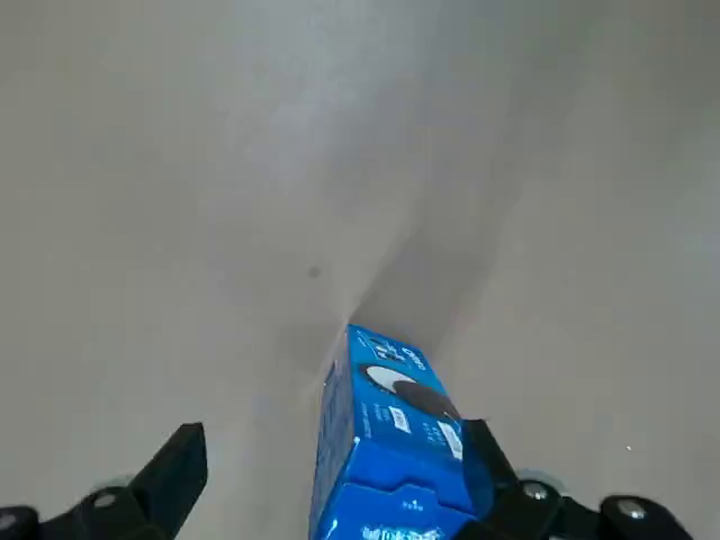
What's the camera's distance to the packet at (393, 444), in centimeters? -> 16.2 cm
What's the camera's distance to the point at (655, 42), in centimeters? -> 32.5 cm
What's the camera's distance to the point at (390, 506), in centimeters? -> 15.7 cm
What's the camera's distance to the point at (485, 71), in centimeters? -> 32.0 cm
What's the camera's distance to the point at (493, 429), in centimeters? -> 34.4 cm
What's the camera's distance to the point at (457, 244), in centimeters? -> 33.1 cm
